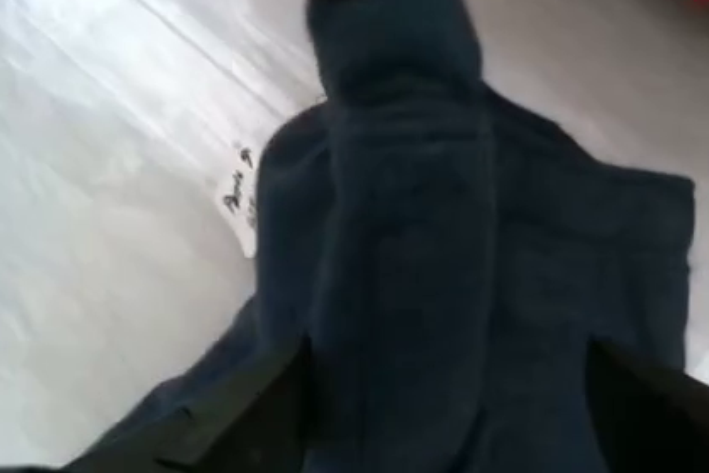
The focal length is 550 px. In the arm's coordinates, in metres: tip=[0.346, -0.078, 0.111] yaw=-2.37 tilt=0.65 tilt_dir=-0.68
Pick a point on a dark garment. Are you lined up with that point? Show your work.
Dark garment: pixel (509, 222)
Spot straight below the gripper: (451, 395)
Error right in the image ~ 0.025 m
Error up in the image ~ 0.066 m
Image right, in the arm's axes = (cos(yaw), sin(yaw)) = (cos(-2.37), sin(-2.37)) = (-0.717, -0.697)
Image up, in the arm's axes = (-sin(yaw), cos(yaw)) = (0.697, -0.717)
Move = error right * image right + error up * image up = 0.025 * (-0.717, -0.697) + 0.066 * (0.697, -0.717) = (0.028, -0.065) m
New position = tip + move = (0.346, -0.078) + (0.028, -0.065) = (0.374, -0.143) m
Length of the move = sqrt(0.028**2 + (-0.065)**2) = 0.071 m
Lined up (within 0.02 m)? 0.071 >= 0.02, so no
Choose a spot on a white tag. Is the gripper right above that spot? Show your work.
White tag: pixel (234, 190)
Spot straight below the gripper: (451, 395)
Error right in the image ~ -0.092 m
Error up in the image ~ 0.086 m
Image right, in the arm's axes = (cos(yaw), sin(yaw)) = (cos(-2.37), sin(-2.37)) = (-0.717, -0.697)
Image up, in the arm's axes = (-sin(yaw), cos(yaw)) = (0.697, -0.717)
Move = error right * image right + error up * image up = -0.092 * (-0.717, -0.697) + 0.086 * (0.697, -0.717) = (0.126, 0.002) m
New position = tip + move = (0.346, -0.078) + (0.126, 0.002) = (0.472, -0.076) m
Length of the move = sqrt(0.126**2 + 0.002**2) = 0.126 m
Lined up (within 0.02 m)? 0.126 >= 0.02, so no
